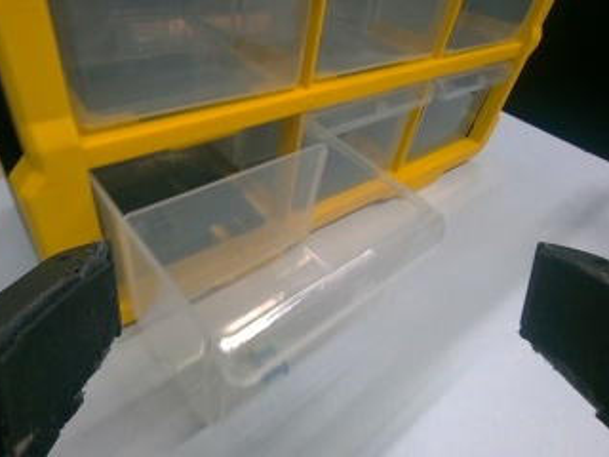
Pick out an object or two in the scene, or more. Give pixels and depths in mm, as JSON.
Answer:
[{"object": "drawer", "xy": [280, 248], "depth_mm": 262}]

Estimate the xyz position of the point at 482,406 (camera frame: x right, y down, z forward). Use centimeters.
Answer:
(10.0, 10.0, 23.6)

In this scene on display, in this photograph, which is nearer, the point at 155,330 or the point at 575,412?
the point at 155,330

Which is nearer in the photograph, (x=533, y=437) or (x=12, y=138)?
(x=12, y=138)

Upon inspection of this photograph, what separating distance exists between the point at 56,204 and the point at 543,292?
16.0 centimetres

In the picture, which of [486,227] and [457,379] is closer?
[457,379]

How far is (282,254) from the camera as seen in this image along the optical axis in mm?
296

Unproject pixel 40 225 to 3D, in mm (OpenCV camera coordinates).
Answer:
(-102, -1, 153)

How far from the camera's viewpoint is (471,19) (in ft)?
0.97

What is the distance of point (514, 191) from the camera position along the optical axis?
41.0cm

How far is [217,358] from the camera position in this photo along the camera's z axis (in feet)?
0.40

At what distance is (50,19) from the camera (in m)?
0.12

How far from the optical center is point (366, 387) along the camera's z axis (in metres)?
0.23

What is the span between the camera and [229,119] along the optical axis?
19.4cm

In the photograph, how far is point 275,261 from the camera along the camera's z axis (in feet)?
0.95

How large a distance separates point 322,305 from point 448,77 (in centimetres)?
23.4

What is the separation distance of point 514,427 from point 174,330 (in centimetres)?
19.3

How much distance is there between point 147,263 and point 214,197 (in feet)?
0.17
